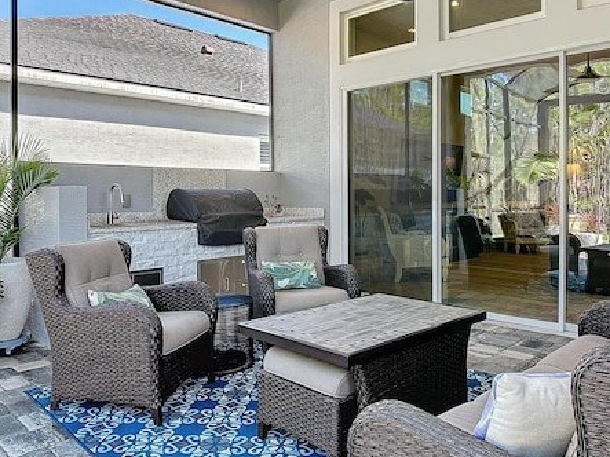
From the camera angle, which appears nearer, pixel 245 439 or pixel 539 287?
pixel 245 439

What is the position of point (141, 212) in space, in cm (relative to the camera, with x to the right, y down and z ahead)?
(-169, -17, 541)

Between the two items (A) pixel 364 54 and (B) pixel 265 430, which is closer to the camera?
(B) pixel 265 430

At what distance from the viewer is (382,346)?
241 centimetres

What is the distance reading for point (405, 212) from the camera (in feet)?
18.6

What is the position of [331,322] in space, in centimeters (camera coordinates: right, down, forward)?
(14, 49, 281)

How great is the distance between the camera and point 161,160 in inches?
225

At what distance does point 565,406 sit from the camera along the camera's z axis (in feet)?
4.47

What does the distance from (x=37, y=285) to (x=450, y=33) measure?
14.0ft

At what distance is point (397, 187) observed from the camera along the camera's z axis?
18.8 feet

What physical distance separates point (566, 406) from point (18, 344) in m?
3.95

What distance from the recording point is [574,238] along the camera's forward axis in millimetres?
4482

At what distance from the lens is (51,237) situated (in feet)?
13.9

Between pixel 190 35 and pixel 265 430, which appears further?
pixel 190 35

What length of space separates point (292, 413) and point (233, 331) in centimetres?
205

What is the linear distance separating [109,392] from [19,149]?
2801 mm

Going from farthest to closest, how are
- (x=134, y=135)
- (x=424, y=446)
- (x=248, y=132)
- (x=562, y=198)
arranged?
(x=248, y=132)
(x=134, y=135)
(x=562, y=198)
(x=424, y=446)

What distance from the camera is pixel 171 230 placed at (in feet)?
16.0

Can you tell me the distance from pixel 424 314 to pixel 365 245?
3151mm

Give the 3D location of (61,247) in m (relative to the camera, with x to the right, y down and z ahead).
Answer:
(-1.48, 0.11, 3.20)

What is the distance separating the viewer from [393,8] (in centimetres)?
558

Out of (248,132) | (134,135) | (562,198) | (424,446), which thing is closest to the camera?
(424,446)

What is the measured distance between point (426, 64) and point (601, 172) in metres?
1.98
